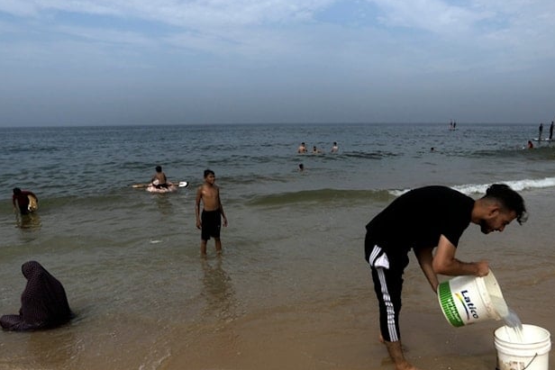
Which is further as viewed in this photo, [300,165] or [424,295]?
[300,165]

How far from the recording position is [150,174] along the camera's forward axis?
933 inches

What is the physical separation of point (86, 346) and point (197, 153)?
32.7 metres

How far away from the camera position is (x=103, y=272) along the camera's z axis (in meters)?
7.77

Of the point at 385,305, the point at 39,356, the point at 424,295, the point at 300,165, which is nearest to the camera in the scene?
the point at 385,305

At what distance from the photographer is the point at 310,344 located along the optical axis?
15.4 ft

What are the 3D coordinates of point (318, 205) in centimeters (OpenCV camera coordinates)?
(119, 62, 1398)

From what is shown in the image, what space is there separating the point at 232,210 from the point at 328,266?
686 cm

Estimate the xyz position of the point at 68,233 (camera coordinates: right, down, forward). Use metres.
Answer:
(-4.69, 1.12, 11.17)

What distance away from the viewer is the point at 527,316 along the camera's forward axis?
5.10m

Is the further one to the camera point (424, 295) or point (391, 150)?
point (391, 150)

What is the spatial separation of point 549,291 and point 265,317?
360 centimetres

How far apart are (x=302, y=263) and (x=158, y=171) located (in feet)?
37.1

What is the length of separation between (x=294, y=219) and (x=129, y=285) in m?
5.62

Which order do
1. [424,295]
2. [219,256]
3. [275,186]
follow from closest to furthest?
[424,295] → [219,256] → [275,186]

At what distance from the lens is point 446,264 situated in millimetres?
3297

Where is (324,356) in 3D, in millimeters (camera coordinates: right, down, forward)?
(442, 1598, 4400)

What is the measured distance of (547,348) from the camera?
3.21 m

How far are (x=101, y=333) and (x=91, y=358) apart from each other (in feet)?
2.21

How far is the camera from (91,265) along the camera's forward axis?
824 centimetres

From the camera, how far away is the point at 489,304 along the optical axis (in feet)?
11.1

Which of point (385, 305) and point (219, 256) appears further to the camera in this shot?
point (219, 256)

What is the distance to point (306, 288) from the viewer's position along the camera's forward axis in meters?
6.51
